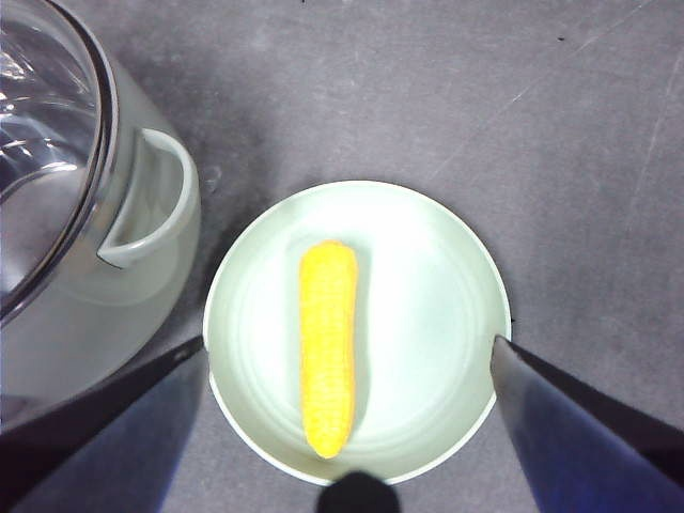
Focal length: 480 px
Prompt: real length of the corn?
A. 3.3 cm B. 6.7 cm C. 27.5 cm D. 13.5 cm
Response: D

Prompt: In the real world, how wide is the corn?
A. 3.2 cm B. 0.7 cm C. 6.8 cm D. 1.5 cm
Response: A

